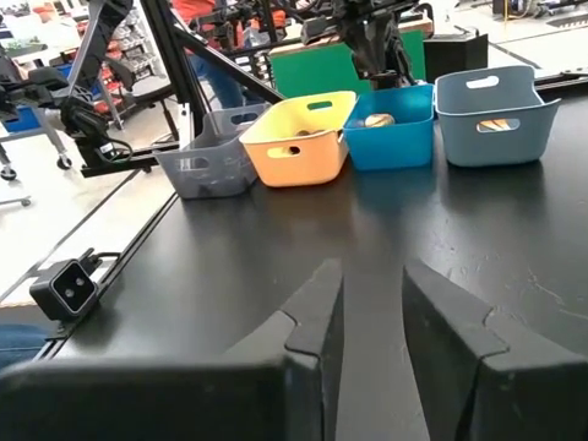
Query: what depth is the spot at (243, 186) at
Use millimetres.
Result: The spot at (243, 186) is at a depth of 607 millimetres.
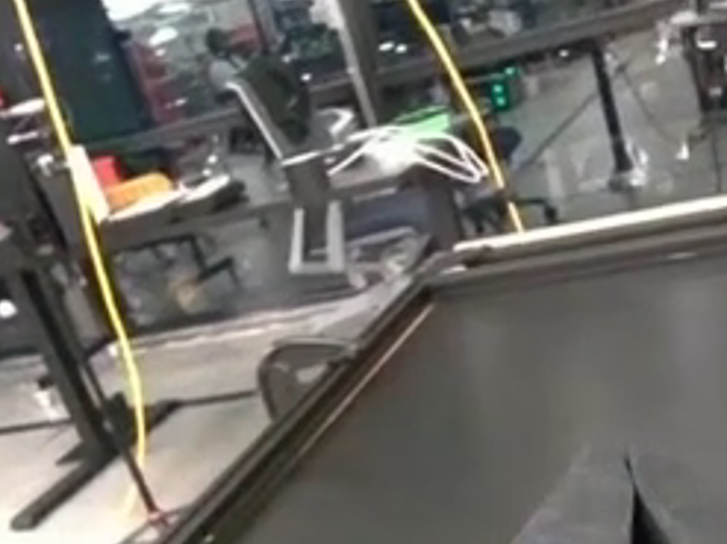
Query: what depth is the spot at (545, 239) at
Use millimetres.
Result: The spot at (545, 239) is at a depth of 847 millimetres.
